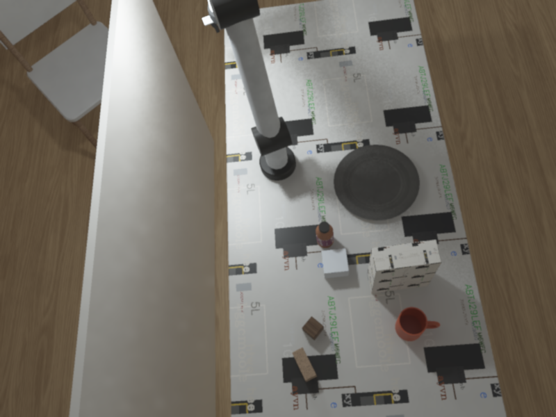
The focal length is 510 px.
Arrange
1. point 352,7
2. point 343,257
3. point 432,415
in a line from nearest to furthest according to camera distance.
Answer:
point 432,415, point 343,257, point 352,7

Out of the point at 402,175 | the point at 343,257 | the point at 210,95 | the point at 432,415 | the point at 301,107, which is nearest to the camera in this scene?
the point at 432,415

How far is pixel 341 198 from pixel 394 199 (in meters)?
0.15

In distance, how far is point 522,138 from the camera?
98.09 inches

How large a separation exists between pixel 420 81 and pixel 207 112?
4.596 feet

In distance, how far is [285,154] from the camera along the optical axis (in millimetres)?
1514

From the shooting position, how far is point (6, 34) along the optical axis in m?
2.23

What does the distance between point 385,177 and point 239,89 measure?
58.4 centimetres

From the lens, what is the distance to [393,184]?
4.970ft

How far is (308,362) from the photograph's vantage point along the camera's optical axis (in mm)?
1306

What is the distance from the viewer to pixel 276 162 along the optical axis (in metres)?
1.51

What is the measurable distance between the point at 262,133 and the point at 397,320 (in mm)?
606

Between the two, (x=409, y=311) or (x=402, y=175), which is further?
(x=402, y=175)

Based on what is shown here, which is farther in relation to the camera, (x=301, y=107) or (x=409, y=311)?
(x=301, y=107)

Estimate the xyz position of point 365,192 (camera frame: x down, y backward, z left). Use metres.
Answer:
(-0.046, -1.514, -0.261)

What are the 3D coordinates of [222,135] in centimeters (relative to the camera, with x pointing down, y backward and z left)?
(-38.5, -269.7, 29.6)

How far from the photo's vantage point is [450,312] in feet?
4.43

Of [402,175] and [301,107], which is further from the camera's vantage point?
[301,107]

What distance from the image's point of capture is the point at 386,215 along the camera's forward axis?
146.9 centimetres

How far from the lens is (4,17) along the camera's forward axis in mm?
2171

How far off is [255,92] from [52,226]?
1.76m

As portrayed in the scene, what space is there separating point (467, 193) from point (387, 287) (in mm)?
1247

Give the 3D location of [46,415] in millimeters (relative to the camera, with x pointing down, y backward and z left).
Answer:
(903, -2216, 1005)
